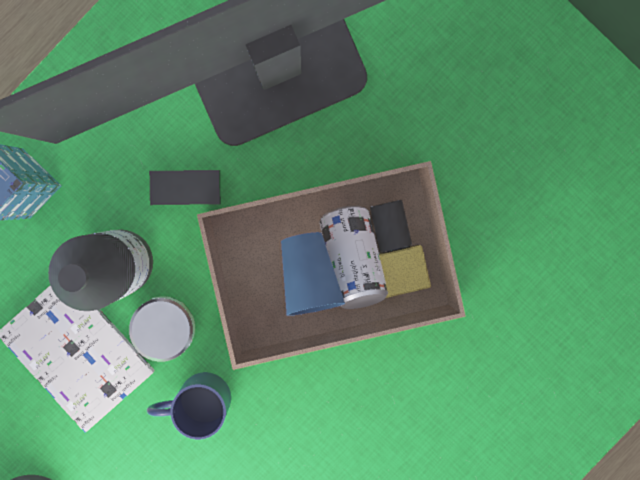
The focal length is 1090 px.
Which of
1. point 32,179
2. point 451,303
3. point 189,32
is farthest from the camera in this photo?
point 451,303

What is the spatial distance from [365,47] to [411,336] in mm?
398

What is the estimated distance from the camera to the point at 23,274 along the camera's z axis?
148.4 cm

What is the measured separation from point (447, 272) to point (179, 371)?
1.280 feet

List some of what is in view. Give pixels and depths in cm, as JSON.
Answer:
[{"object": "can", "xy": [354, 255], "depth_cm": 138.7}, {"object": "cup", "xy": [309, 275], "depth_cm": 134.3}]

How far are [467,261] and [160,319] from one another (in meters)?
0.42

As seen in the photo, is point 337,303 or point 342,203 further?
point 342,203

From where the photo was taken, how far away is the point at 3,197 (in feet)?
4.19

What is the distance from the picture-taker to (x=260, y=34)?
3.890ft

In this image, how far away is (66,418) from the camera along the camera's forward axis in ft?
4.89

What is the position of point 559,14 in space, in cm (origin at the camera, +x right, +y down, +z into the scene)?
(32.5, -30.6, 148.0)

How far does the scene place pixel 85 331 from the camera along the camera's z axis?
146.8 cm

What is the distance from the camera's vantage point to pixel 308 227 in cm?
148.3

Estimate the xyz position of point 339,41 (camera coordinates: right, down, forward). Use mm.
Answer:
(26, -267, 1468)

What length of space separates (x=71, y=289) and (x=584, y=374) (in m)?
0.72

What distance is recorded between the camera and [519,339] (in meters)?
1.50

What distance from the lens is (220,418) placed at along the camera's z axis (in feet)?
4.82

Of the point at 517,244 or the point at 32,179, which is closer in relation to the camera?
the point at 32,179
